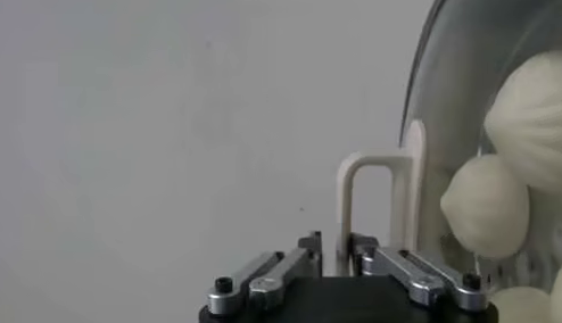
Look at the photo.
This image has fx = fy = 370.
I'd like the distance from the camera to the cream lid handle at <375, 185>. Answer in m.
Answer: 0.520 m
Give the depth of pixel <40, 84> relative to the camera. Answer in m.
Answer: 0.551 m
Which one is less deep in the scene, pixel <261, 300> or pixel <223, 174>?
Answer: pixel <261, 300>
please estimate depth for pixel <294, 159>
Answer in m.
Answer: 0.528 m
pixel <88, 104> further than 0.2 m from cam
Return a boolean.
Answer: true
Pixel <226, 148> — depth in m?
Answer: 0.537 m
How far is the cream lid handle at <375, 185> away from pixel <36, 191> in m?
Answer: 0.493 m
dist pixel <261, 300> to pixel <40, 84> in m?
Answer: 0.541 m
